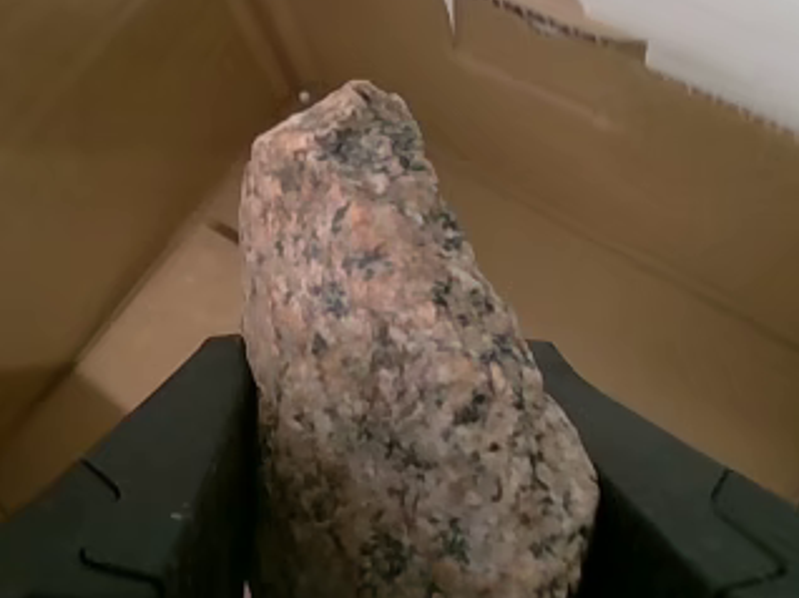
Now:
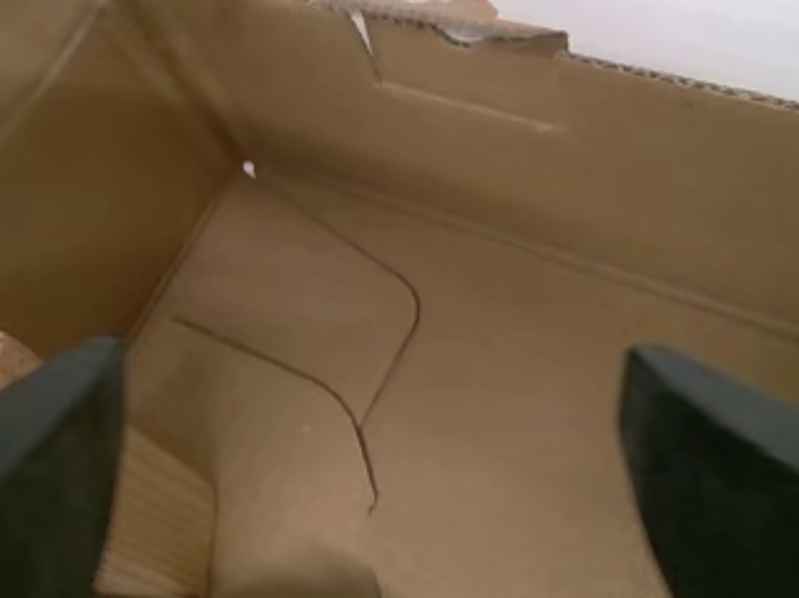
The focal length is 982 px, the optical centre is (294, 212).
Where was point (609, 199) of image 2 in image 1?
[647, 195]
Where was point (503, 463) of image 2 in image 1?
hidden
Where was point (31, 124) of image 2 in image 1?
[119, 38]
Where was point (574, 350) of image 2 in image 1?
[587, 324]
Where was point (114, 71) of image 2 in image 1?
out of view
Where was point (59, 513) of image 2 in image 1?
on the gripper
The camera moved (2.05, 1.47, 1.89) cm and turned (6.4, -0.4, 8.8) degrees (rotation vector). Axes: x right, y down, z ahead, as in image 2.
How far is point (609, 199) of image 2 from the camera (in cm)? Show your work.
Match in image 1: (647, 195)
Lens distortion: small
Corrected for the turn = (647, 195) rotated by (-6.4, 0.4, -8.8) degrees = (657, 250)
Shift in y = 250 - 199 = 51 px
Pixels from centre = 250 - 212 = 38 px
Depth = (focal length * move down - pixels from centre * move ahead) / shift = (982 * 1.47 - 38 * 1.89) / 51 = (1443.54 - 71.82) / 51 = 1371.72 / 51 = 26.9 cm
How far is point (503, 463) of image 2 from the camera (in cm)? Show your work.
Match in image 1: hidden, so can't triangulate
Depth: about 28.0 cm
